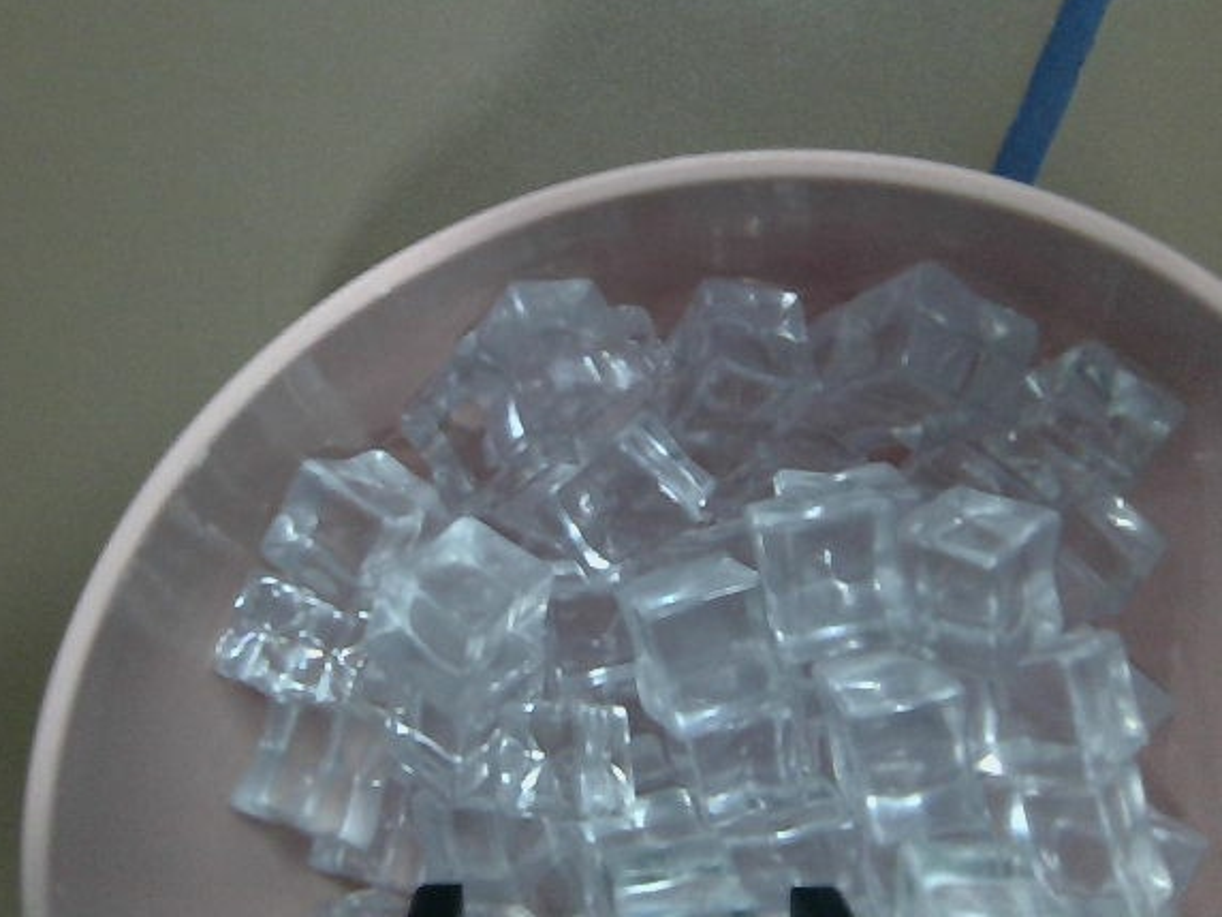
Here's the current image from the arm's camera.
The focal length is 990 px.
1. From the middle of the image, which direction, right or left, should a sideways sweep go so that it reaches the border having never met the pink bowl near (x=142, y=736)?
right
2. Should the camera swing right or left to bring the pink bowl near (x=142, y=736) toward the centre of the view?
left
